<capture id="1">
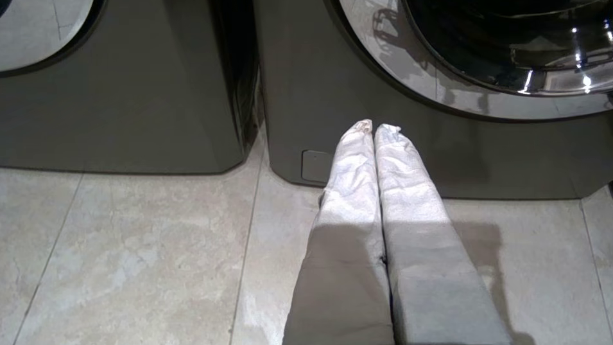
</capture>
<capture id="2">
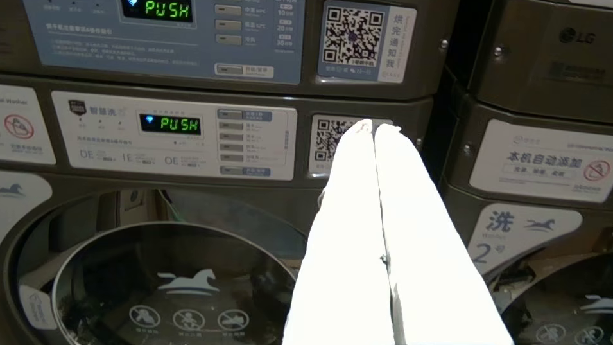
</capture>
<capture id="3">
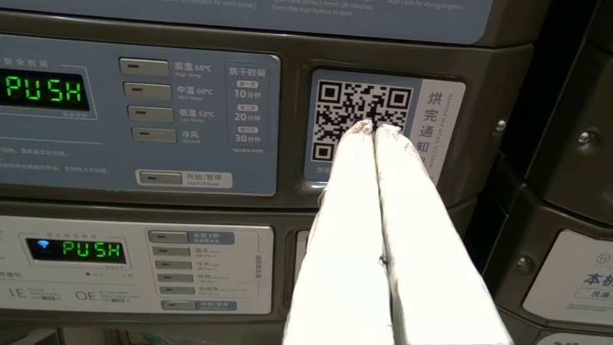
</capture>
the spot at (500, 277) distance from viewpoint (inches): 16.1
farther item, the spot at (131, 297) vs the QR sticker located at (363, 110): spot at (131, 297)
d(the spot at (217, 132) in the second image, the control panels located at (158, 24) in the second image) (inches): 5.4
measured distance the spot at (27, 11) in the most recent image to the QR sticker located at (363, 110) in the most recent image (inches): 7.9
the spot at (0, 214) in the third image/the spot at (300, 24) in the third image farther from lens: spot at (0, 214) in the third image
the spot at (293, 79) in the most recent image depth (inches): 10.2
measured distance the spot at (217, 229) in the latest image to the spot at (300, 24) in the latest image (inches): 6.6
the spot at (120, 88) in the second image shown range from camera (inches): 19.4
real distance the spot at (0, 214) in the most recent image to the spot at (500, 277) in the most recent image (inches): 17.0
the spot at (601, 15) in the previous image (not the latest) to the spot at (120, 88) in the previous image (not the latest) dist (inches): 21.3
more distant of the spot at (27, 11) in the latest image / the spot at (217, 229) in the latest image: spot at (217, 229) in the latest image
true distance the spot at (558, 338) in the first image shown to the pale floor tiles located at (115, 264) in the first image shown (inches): 31.3
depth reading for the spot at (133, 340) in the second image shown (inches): 31.2
